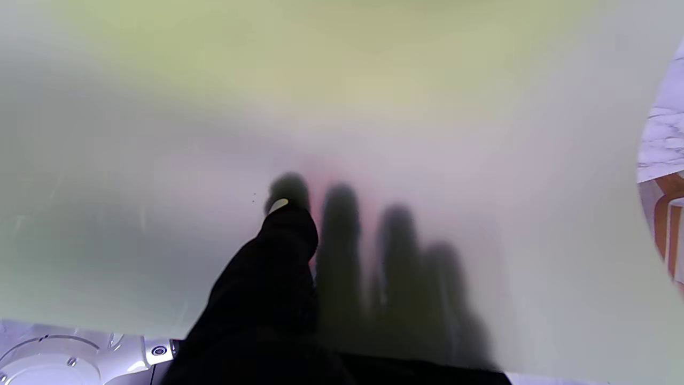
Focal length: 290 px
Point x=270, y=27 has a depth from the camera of 12.2 centimeters.
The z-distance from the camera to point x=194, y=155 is 13.5 centimeters.
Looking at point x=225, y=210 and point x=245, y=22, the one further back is point x=225, y=210.
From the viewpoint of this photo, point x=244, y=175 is 13.9 centimeters away.
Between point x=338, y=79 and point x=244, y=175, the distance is 6.2 centimeters.
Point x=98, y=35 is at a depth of 11.4 centimeters.
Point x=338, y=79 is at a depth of 13.3 centimeters.
